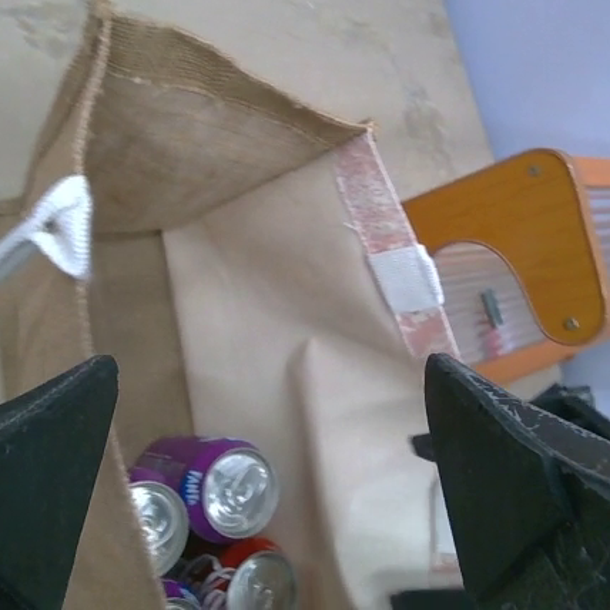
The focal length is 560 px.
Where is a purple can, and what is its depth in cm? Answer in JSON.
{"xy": [225, 482], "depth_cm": 34.7}
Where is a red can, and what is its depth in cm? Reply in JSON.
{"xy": [251, 575], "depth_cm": 34.1}
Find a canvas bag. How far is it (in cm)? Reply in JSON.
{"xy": [260, 297], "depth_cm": 40.5}
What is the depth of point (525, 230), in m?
0.313
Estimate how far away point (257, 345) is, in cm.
41.1
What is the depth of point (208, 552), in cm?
34.8
